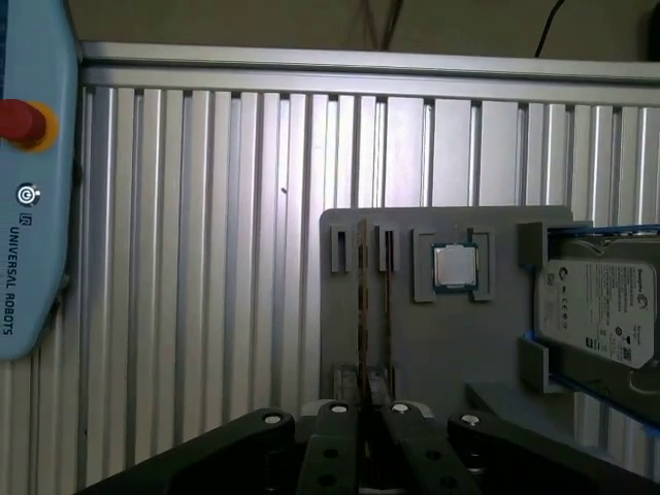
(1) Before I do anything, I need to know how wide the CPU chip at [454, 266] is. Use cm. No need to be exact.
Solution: Close to 3 cm.
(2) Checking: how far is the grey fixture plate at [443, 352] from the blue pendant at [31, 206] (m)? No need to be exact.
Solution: It's about 0.33 m.
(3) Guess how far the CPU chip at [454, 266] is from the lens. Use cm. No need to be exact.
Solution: Maybe 32 cm.
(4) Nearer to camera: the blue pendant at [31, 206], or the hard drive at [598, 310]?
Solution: The closer one is the hard drive.
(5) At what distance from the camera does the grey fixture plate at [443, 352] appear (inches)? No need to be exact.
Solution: I'd estimate 13 in.
